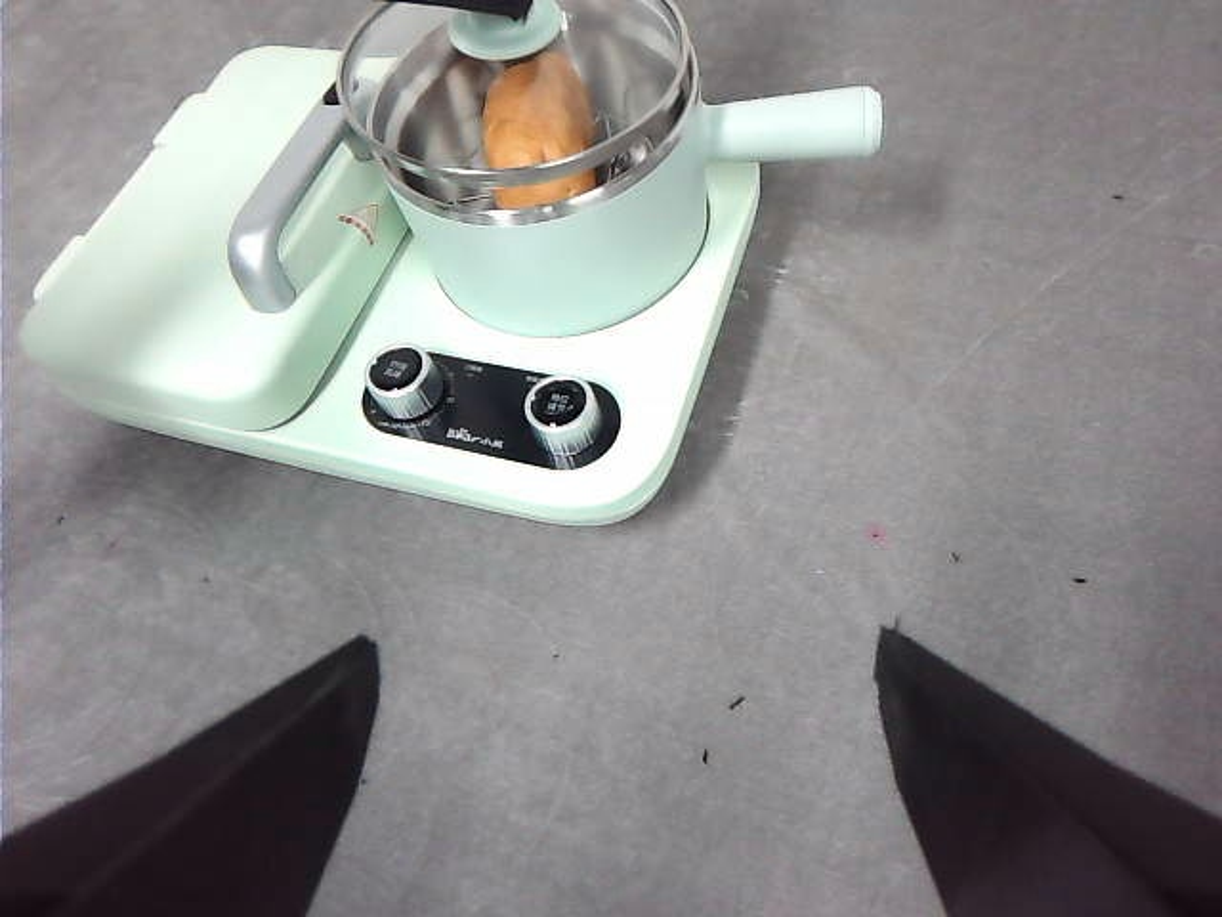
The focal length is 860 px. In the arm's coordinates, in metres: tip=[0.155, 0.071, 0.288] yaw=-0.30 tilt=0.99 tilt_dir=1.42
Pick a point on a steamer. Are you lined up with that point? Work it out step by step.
Steamer: pixel (564, 251)
Where the gripper would land if lowered vertically: (768, 910)
Error right in the image ≈ -0.060 m
Error up in the image ≈ 0.247 m
Image right, in the arm's axes = (cos(yaw), sin(yaw)) = (cos(-0.30), sin(-0.30)) = (0.955, -0.296)
Image up, in the arm's axes = (-sin(yaw), cos(yaw)) = (0.296, 0.955)
Move = error right × image right + error up × image up = -0.060 × (0.955, -0.296) + 0.247 × (0.296, 0.955) = (0.016, 0.254) m
New position = tip + move = (0.155, 0.071) + (0.016, 0.254) = (0.171, 0.325) m
Distance to move = √(0.016² + 0.254²) = 0.255 m
Lined up (within 0.02 m)? 0.255 ≥ 0.02, so no
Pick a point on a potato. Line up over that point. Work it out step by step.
Potato: pixel (537, 119)
Where the gripper would land if lowered vertically: (768, 910)
Error right in the image ≈ -0.065 m
Error up in the image ≈ 0.298 m
Image right, in the arm's axes = (cos(yaw), sin(yaw)) = (cos(-0.30), sin(-0.30)) = (0.955, -0.296)
Image up, in the arm's axes = (-sin(yaw), cos(yaw)) = (0.296, 0.955)
Move = error right × image right + error up × image up = -0.065 × (0.955, -0.296) + 0.298 × (0.296, 0.955) = (0.026, 0.304) m
New position = tip + move = (0.155, 0.071) + (0.026, 0.304) = (0.181, 0.375) m
Distance to move = √(0.026² + 0.304²) = 0.305 m
Lined up before moving (within 0.02 m)? 0.305 ≥ 0.02, so no
